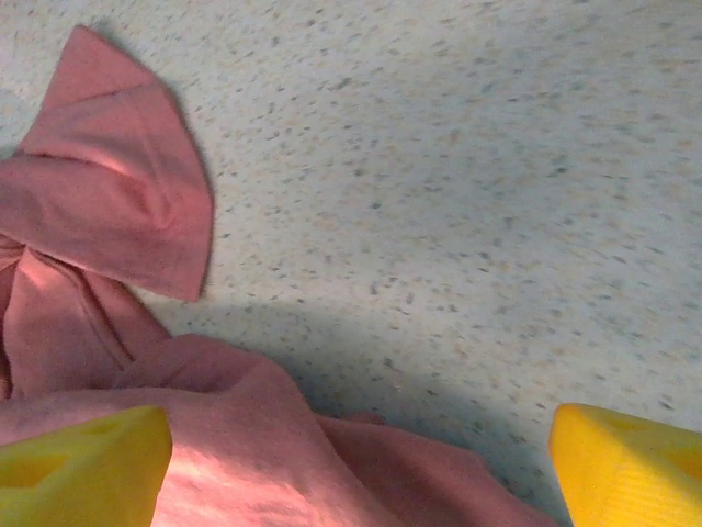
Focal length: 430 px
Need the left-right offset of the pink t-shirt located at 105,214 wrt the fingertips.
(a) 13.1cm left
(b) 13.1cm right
(a) 13.1cm left
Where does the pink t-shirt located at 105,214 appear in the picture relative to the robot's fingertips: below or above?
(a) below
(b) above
(b) above
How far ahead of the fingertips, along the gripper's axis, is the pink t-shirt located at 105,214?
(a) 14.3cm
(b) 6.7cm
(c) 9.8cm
(a) 14.3cm
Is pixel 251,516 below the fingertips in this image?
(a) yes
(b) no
(a) yes
